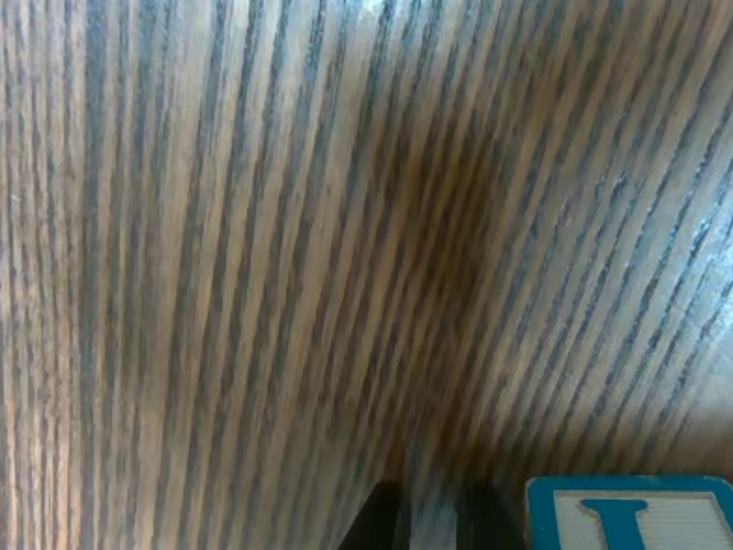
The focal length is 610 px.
Which lies at a shorter distance from the camera: the point at (x=122, y=434) or the point at (x=702, y=275)? the point at (x=702, y=275)
Distance between the point at (x=702, y=275) and the point at (x=466, y=382) please
Give it in meters. Round it. 0.03 metres
What's the z-distance of the point at (x=232, y=423) from the camera? Give it in meters. Round it. 0.10 metres
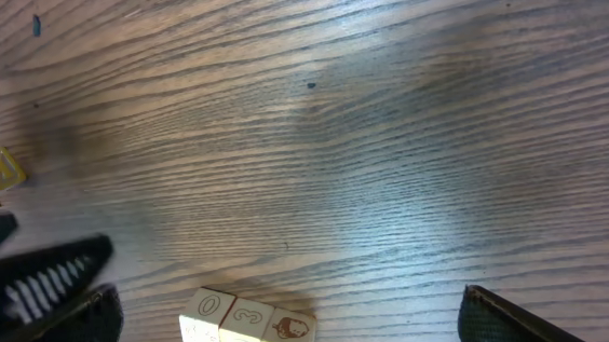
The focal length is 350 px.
Which lies at a shorter distance from the camera: the point at (x=607, y=108) or the point at (x=2, y=131)? the point at (x=607, y=108)
Distance between the point at (x=123, y=163) and the point at (x=64, y=331) please
Give it in meters. Round it. 0.19 metres
What's the z-distance of the point at (x=99, y=82) from the camera? Give it in meters. Round it. 0.21 metres
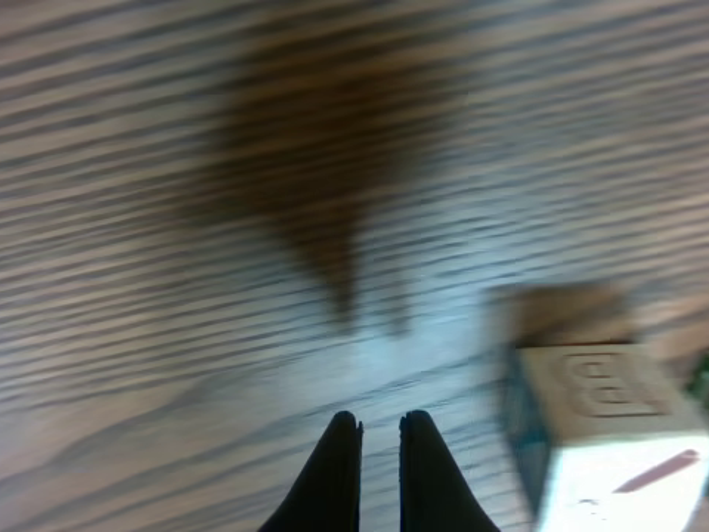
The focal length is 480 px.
Which lies at a shorter distance from the camera: the point at (x=132, y=421) or the point at (x=528, y=113)? the point at (x=528, y=113)
Distance between the point at (x=692, y=82) and the point at (x=541, y=486) please
Give it in meters. Round it. 0.08 metres
What's the z-distance of the point at (x=541, y=486) from the camera? Give it in meters. Round it. 0.09 metres
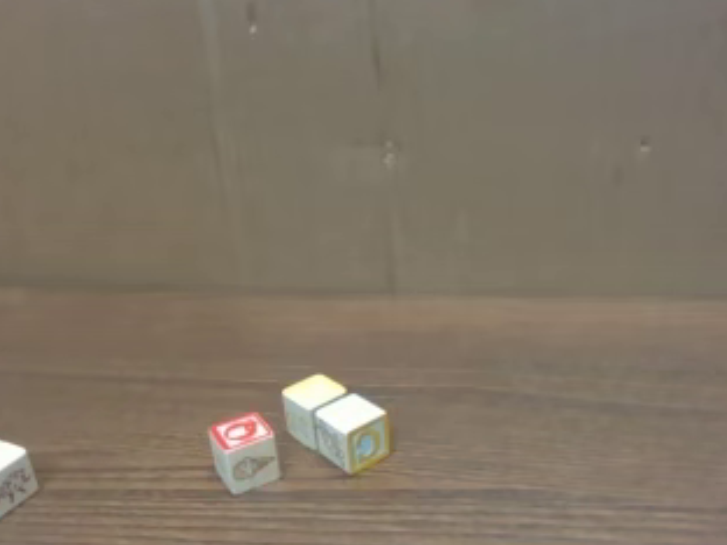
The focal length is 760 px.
Which lies at a shorter distance from the camera: the point at (x=364, y=5) or the point at (x=26, y=518)? the point at (x=26, y=518)
Distance between the point at (x=241, y=494) and the point at (x=639, y=269) please
Give it in meters. Round it. 0.36 metres
What's the z-distance of the point at (x=637, y=85) from the camera? Give it in meters. Round it. 0.55 metres
